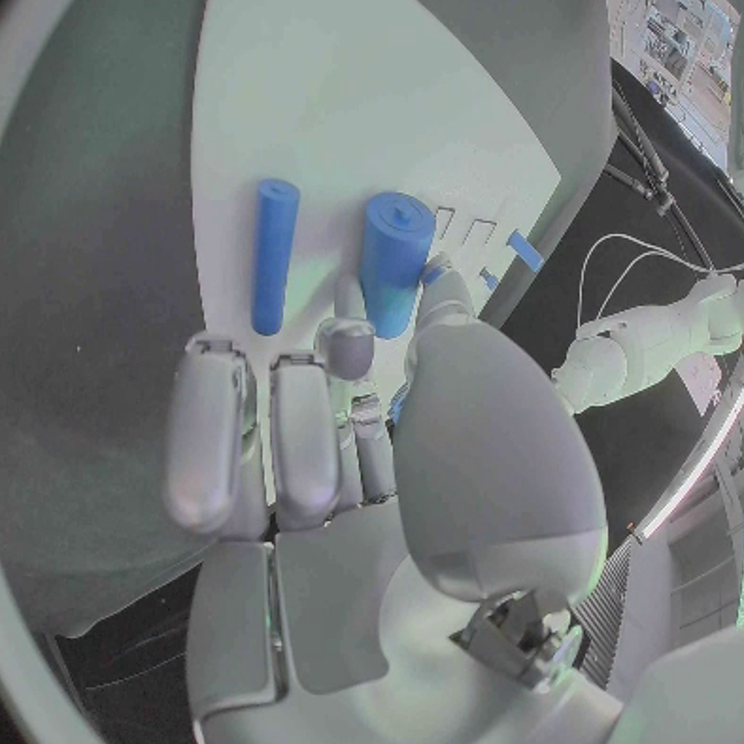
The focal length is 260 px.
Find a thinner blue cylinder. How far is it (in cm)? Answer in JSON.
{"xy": [272, 252], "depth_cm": 7.6}
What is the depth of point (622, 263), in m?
0.58
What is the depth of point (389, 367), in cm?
26.0
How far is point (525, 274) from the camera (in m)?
0.56
